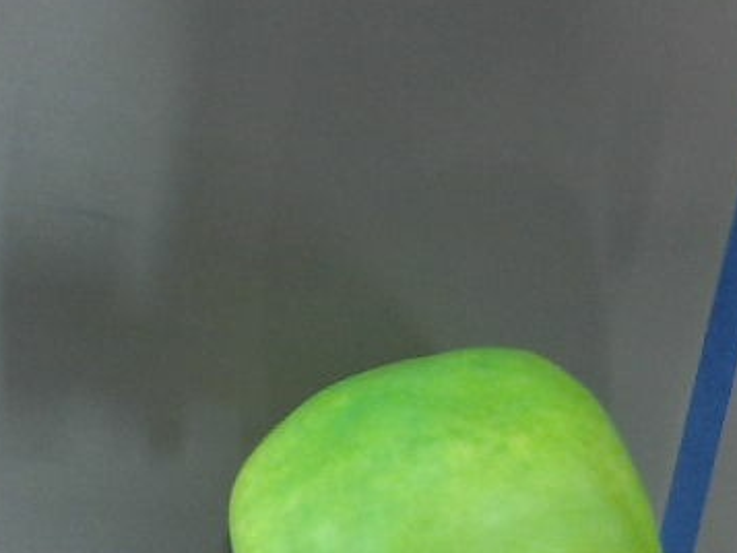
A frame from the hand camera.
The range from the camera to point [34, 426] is 19.6 cm.
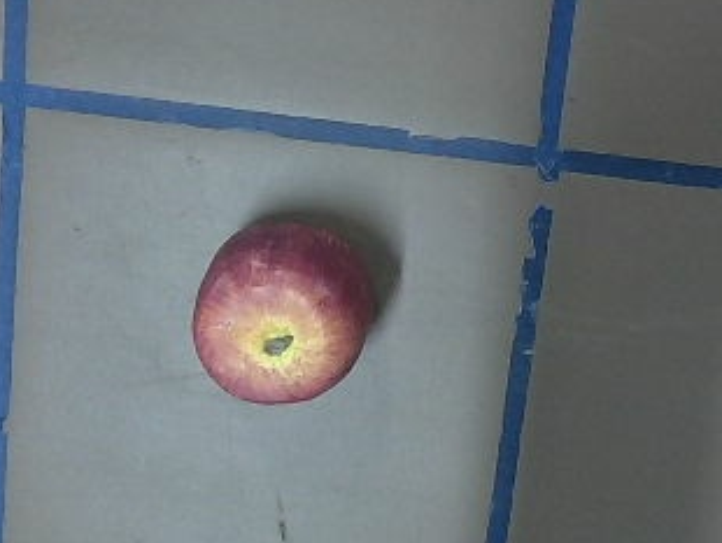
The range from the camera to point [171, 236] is 50.6 cm.
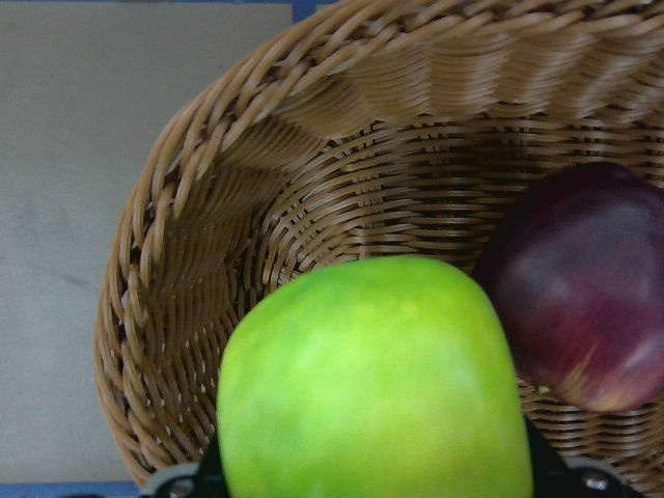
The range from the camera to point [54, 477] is 24.8 cm.
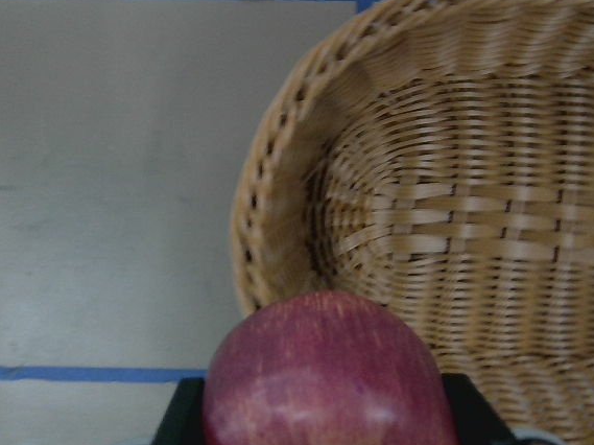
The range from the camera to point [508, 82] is 28.5 cm.
